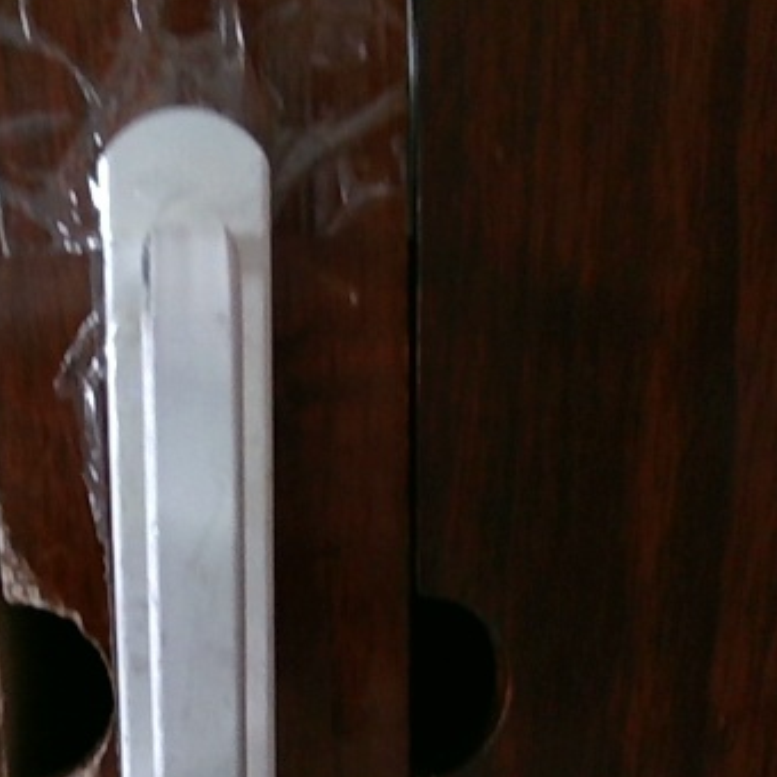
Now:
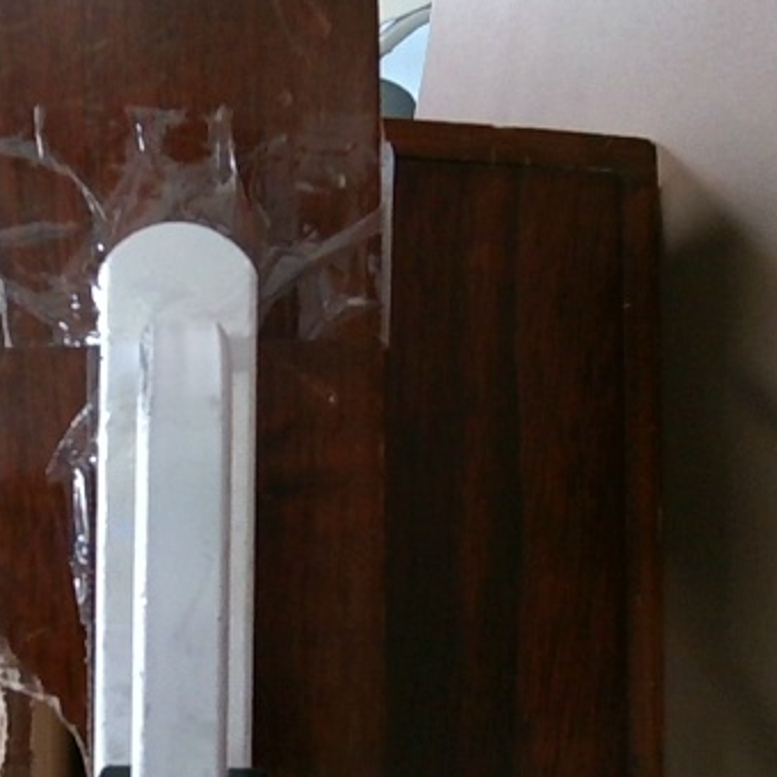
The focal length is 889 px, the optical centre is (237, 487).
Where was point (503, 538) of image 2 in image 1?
[699, 459]
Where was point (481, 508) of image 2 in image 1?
[667, 415]
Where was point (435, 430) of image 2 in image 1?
[601, 295]
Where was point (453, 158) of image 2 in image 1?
out of view
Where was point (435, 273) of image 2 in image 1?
[611, 31]
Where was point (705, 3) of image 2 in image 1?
out of view
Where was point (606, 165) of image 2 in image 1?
out of view
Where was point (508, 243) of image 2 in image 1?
out of view
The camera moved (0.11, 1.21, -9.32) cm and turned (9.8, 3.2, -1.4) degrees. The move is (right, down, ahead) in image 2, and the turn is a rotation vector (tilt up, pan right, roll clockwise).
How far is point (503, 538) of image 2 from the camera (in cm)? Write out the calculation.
Match in image 1: (699, 459)
Lens distortion: small
Corrected for the turn = (699, 459) rotated by (-9.8, -3.2, 1.4) degrees = (641, 621)
Disparity in x = 641 - 503 = 138 px
Pixels from centre = 641 - 237 = 404 px
Depth = (focal length · move right - pixels from centre · move ahead) / disparity = (889 · 0.11 - 404 · (-9.32)) / 138 = (97.79 - (-3765.28)) / 138 = 3863.07 / 138 = 28.0 cm
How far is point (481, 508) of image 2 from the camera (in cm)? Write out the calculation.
Match in image 1: (667, 415)
Lens distortion: small
Corrected for the turn = (667, 415) rotated by (-9.8, -3.2, 1.4) degrees = (608, 577)
Disparity in x = 608 - 481 = 127 px
Pixels from centre = 608 - 237 = 371 px
Depth = (focal length · move right - pixels from centre · move ahead) / disparity = (889 · 0.11 - 371 · (-9.32)) / 127 = (97.79 - (-3457.72)) / 127 = 3555.51 / 127 = 28.0 cm
